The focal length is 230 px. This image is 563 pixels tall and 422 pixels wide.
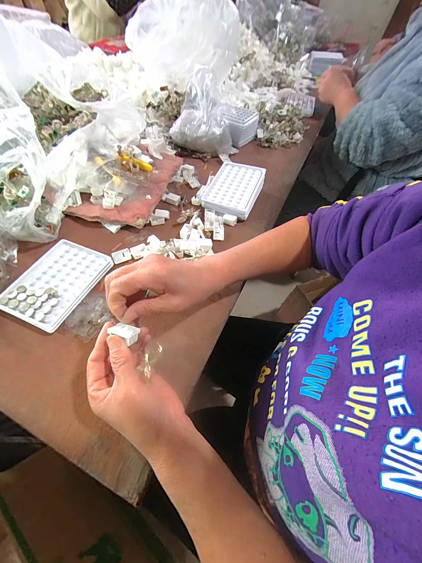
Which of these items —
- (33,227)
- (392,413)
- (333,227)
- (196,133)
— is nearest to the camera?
(392,413)

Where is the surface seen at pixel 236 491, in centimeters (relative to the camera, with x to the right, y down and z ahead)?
(2.4, 19.9, 22.6)

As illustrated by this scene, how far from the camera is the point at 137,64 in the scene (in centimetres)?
73.3

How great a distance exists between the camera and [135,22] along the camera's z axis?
0.619 meters

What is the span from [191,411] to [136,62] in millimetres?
1014

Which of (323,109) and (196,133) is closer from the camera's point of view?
(196,133)

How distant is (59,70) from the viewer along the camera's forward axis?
39.5 cm

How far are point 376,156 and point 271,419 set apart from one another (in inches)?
29.33

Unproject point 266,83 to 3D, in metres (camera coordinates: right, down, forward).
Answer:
(0.216, -0.776, 0.904)

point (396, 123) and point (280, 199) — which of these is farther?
point (396, 123)

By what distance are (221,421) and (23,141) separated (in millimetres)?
558

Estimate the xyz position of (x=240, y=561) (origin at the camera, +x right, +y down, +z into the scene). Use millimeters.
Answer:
(23, 222, 190)

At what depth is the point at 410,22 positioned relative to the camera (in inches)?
25.55

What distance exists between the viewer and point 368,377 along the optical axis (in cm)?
19.3

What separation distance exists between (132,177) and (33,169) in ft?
0.539

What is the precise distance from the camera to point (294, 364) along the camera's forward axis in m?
0.239

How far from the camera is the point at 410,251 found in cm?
19.2

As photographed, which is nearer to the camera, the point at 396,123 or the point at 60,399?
the point at 60,399

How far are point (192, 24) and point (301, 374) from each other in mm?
879

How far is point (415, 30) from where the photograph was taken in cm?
60.5

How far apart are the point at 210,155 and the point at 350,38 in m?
1.671

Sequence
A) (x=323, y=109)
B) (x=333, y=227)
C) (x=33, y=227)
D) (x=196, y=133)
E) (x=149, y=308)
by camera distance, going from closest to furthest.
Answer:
(x=149, y=308) < (x=333, y=227) < (x=33, y=227) < (x=196, y=133) < (x=323, y=109)

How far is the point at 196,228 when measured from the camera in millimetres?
428
